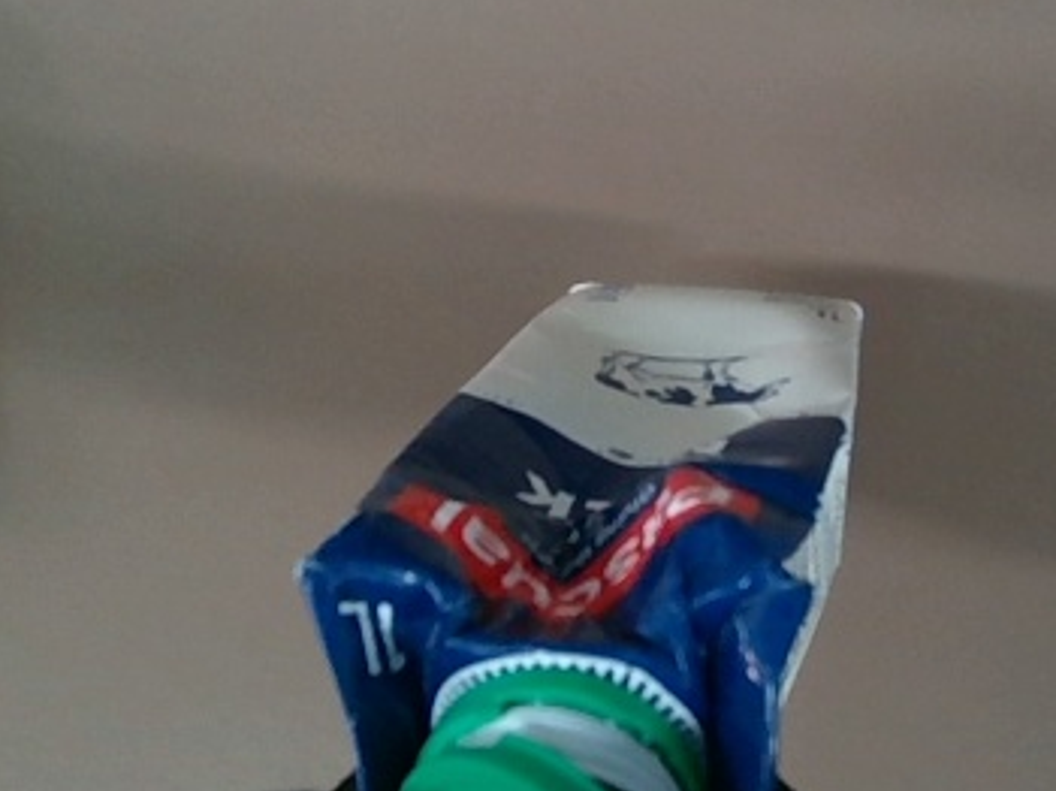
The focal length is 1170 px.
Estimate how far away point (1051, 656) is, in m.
0.436
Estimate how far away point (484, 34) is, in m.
0.382
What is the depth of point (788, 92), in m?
0.374
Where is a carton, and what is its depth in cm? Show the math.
Location: (589, 566)
Edges: (323, 647), (789, 686)
Apparent span = √((789 − 323)² + (686 − 647)²) = 468 px
Physical span ≈ 4.9 cm
Distance = focal length × physical span ÷ apparent span = 1170 × 4.9 ÷ 468 = 12.2 cm
